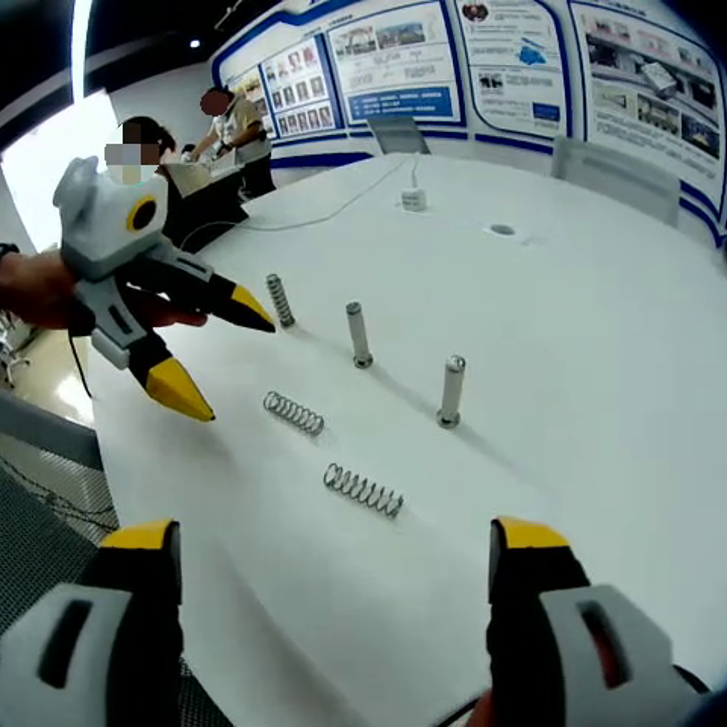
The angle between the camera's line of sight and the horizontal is 45 degrees.
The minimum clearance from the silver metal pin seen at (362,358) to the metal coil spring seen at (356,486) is 93 millimeters.
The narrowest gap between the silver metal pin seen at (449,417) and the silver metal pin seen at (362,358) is 75 millimeters.
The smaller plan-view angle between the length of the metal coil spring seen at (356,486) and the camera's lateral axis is 29 degrees.
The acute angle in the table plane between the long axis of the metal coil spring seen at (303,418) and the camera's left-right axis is 34 degrees.
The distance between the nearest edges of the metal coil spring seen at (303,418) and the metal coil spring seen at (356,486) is 31 millimeters.
